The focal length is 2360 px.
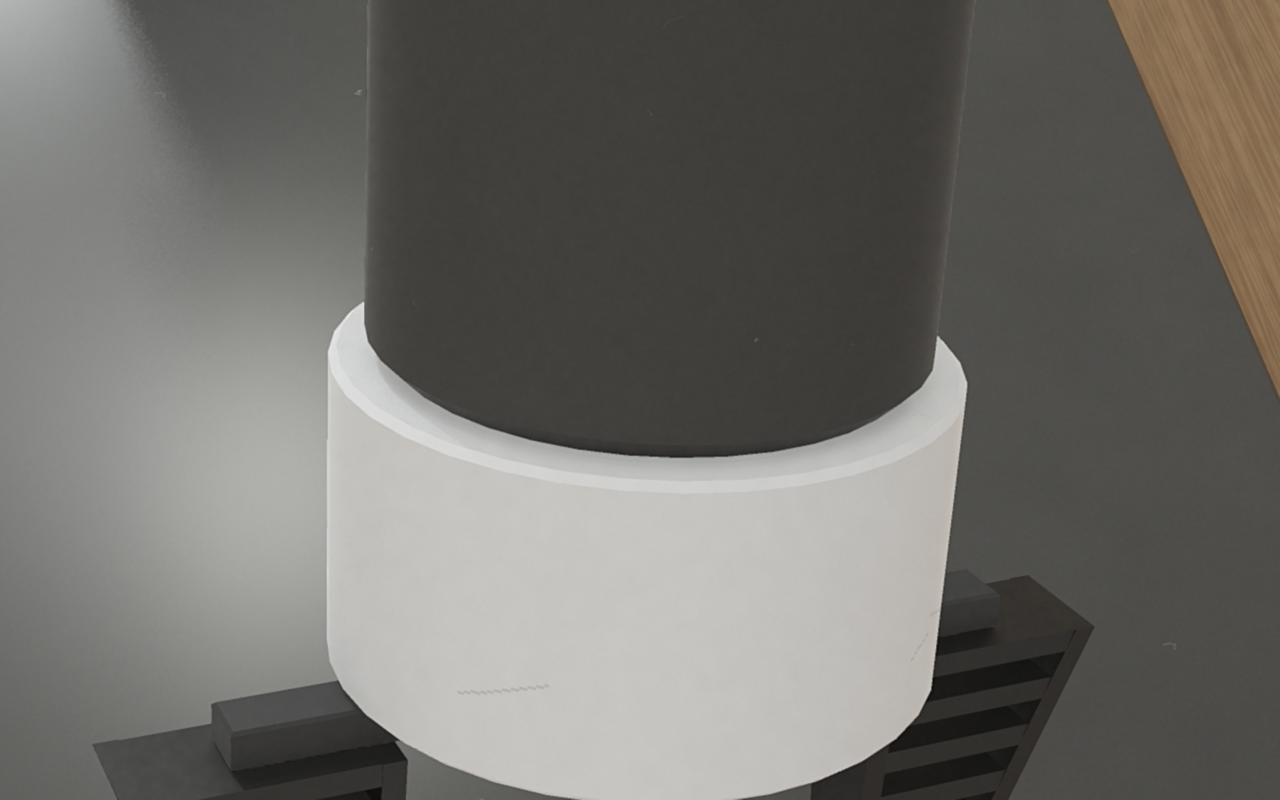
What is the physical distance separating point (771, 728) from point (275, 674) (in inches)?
10.76

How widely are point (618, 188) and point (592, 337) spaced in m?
0.018

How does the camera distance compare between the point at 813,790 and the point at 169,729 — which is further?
the point at 169,729

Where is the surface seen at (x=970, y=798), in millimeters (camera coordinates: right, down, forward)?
(51, 62, 365)

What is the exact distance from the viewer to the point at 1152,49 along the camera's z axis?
1.276 metres

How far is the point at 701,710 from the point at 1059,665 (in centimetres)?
8.9

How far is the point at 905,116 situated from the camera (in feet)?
0.893

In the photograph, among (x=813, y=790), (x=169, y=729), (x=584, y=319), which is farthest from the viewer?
(x=169, y=729)

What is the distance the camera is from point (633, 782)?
28.8 cm

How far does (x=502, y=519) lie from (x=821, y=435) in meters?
0.040

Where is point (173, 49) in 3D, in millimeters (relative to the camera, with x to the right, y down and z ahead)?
(-130, -98, 656)

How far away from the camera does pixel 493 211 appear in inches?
10.64

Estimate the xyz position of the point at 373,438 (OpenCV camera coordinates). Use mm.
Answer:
(-33, 5, 289)

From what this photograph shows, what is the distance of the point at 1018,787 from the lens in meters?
0.527

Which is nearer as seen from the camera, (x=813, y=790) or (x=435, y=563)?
(x=435, y=563)

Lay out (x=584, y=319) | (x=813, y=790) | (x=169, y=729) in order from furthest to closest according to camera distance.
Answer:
(x=169, y=729) > (x=813, y=790) > (x=584, y=319)

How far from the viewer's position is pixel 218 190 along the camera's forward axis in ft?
2.056

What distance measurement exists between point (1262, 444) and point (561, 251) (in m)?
0.354

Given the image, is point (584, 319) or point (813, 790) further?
point (813, 790)

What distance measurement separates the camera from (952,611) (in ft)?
1.135

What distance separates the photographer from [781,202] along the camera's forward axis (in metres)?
0.267

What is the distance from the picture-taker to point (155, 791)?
0.978ft

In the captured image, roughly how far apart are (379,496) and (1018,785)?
0.274 meters
